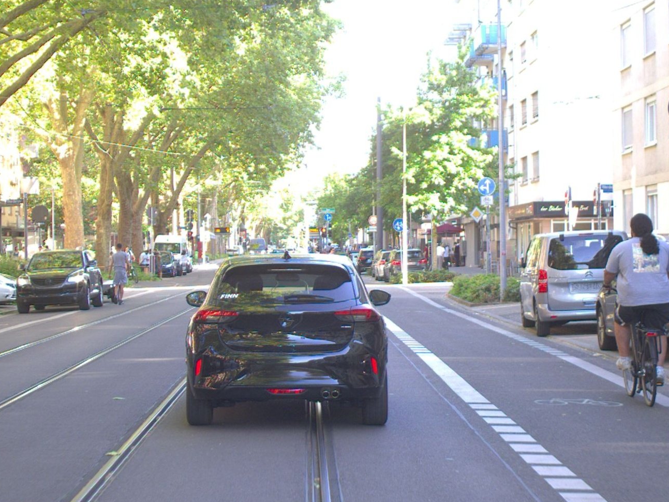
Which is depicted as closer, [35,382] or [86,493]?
[86,493]

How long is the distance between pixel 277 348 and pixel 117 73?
6268 centimetres

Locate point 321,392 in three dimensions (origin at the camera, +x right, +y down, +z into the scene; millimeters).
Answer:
(-105, 1114, 14027)

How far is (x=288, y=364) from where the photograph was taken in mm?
13989

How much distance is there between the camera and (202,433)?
14.4 meters

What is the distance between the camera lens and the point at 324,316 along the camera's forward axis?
46.2ft

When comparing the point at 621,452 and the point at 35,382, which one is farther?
the point at 35,382

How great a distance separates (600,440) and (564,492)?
320 centimetres

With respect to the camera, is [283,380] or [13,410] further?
[13,410]

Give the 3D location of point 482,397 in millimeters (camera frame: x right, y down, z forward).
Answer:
(1527, 1503, 18322)

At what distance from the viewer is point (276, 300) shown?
14.2 metres

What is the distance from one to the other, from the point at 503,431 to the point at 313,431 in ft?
5.37

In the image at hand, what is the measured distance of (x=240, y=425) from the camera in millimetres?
14983

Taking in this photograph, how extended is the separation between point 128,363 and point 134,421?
757 centimetres

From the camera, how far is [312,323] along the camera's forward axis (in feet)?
46.4

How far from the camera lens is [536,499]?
35.9 ft

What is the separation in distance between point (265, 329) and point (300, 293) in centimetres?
42

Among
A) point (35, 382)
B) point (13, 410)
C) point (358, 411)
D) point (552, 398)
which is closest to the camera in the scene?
point (358, 411)

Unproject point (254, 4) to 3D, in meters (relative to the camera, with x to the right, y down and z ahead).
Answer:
(-2.18, -6.71, 48.67)

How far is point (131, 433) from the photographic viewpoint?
47.7 feet

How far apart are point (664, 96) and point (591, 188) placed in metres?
24.2

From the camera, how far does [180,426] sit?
15.1 m

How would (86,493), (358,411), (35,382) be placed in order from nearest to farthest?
(86,493) < (358,411) < (35,382)
